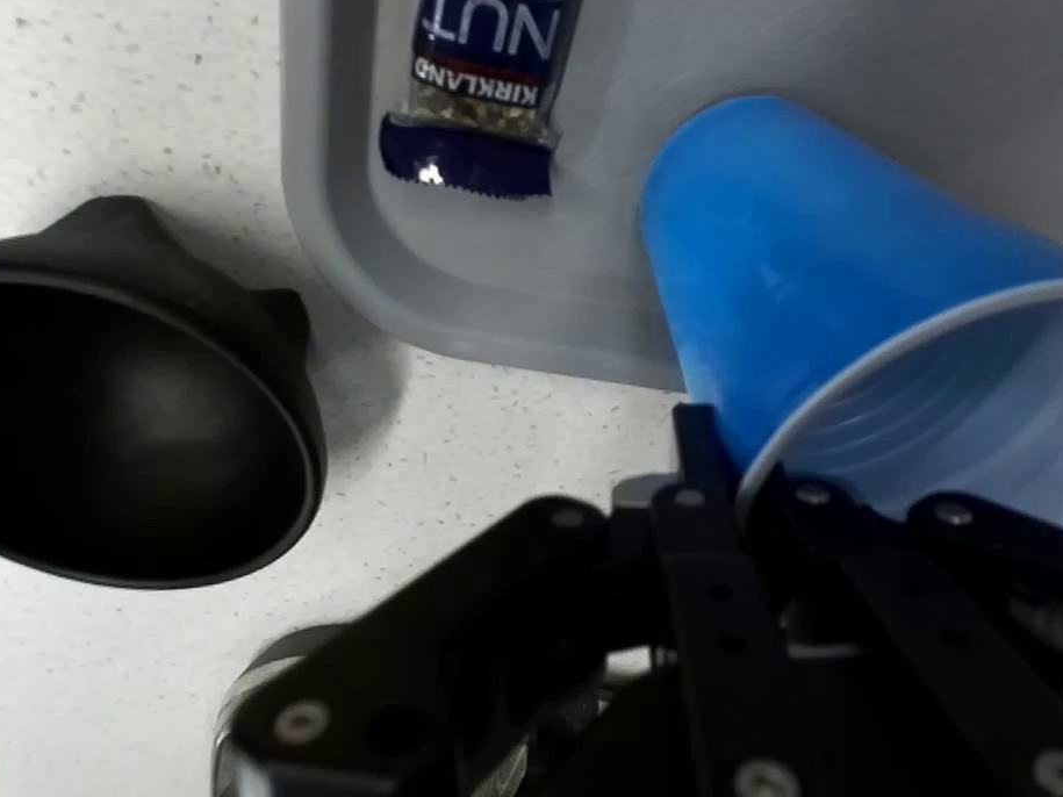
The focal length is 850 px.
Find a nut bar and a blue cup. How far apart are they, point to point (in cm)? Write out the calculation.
Nut bar: at (489, 66), depth ~ 20.1 cm
Blue cup: at (825, 250), depth ~ 14.9 cm
Offset across the image ~ 8.1 cm
Depth offset = 20.1 - 14.9 = 5.2 cm
Distance = sqrt(offset across the image**2 + depth offset**2) = sqrt(8.1**2 + 5.2**2) = 9.6 cm
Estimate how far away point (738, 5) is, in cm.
21.0
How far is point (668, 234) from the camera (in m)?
0.20
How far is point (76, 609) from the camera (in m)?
0.38
